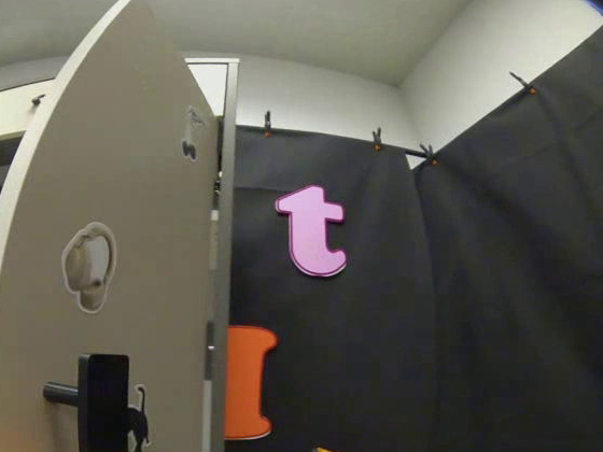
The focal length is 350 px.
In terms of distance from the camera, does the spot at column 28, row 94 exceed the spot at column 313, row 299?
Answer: No
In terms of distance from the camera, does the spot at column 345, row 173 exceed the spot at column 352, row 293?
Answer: Yes
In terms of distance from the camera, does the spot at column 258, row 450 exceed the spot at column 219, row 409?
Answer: Yes
